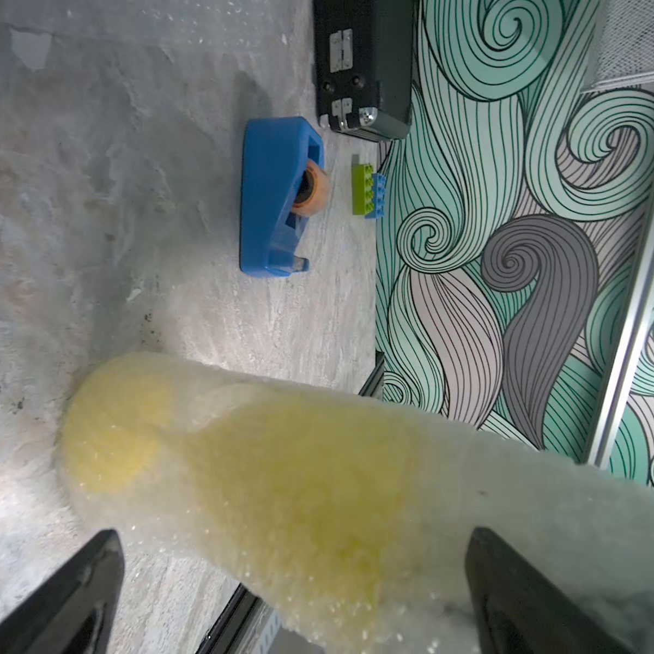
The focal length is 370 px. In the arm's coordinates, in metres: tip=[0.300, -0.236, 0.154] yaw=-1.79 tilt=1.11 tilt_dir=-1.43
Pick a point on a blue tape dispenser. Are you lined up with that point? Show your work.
Blue tape dispenser: at (270, 187)
Where the gripper would land if it went straight down: (2, 429)
Error right in the image ≈ 0.185 m
Error up in the image ≈ 0.127 m
Image right, in the arm's axes = (cos(yaw), sin(yaw)) = (cos(-1.79), sin(-1.79)) = (-0.217, -0.976)
Image up, in the arm's axes = (-sin(yaw), cos(yaw)) = (0.976, -0.217)
Move = error right · image right + error up · image up = 0.185 · (-0.217, -0.976) + 0.127 · (0.976, -0.217) = (0.084, -0.208) m
Goal = tip + move = (0.300, -0.236) + (0.084, -0.208) = (0.384, -0.444) m
Length of the move = √(0.084² + (-0.208)²) = 0.224 m
Lined up (within 0.02 m)? 0.224 ≥ 0.02, so no
